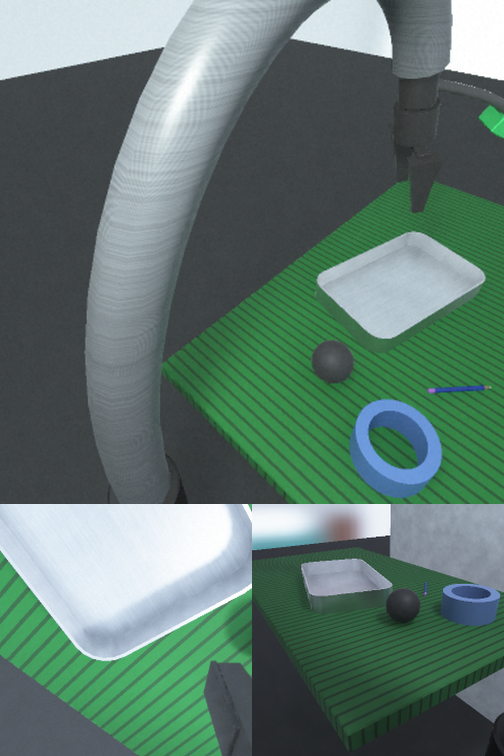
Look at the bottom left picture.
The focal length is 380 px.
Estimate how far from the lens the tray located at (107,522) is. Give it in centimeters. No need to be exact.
Approx. 34 cm
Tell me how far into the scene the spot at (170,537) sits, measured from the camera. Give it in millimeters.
Approx. 349 mm
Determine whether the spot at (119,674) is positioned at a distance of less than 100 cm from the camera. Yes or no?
Yes
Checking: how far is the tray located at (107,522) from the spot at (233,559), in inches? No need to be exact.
Approx. 5 in
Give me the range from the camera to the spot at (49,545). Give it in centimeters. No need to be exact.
Approx. 35 cm
